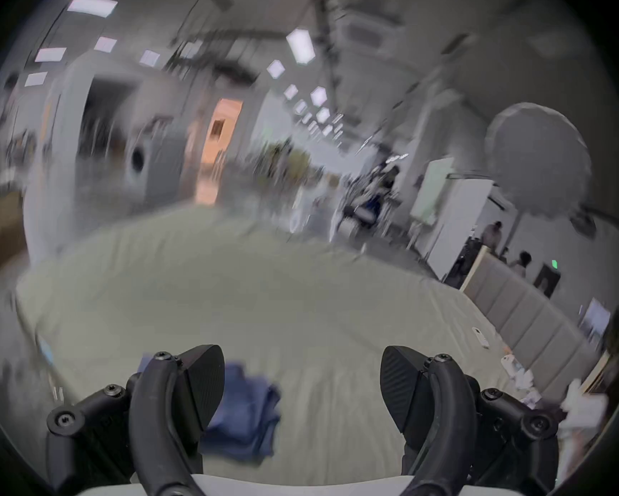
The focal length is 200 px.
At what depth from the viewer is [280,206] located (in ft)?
12.399

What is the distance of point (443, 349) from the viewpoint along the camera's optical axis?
0.595m

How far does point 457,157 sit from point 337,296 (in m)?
7.208

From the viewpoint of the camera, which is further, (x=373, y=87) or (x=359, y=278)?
(x=373, y=87)

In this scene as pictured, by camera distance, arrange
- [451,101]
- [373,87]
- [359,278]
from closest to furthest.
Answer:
[359,278] → [451,101] → [373,87]

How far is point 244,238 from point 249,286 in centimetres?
33.5

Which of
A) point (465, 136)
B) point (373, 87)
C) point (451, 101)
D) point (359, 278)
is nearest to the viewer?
point (359, 278)

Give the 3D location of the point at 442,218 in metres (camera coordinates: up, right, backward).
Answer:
(0.578, 2.532, -3.337)

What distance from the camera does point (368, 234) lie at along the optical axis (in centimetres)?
418.6

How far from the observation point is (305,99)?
20.159 ft

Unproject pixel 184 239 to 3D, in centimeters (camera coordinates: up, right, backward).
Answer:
(3.4, -47.6, -68.3)

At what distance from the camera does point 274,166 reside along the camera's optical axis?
5.925 meters

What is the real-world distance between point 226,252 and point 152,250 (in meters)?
0.274

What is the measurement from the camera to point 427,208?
12.065 feet

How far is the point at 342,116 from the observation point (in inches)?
253.28

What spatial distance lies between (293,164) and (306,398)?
730.7 centimetres

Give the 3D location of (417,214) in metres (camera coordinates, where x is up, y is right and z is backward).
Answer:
(0.748, 2.339, -4.026)

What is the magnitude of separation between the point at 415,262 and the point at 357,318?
11.654 ft

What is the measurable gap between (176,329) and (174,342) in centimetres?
3.6

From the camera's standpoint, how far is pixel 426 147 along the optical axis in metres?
5.096

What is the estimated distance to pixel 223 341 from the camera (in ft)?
1.257

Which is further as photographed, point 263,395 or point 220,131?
point 220,131
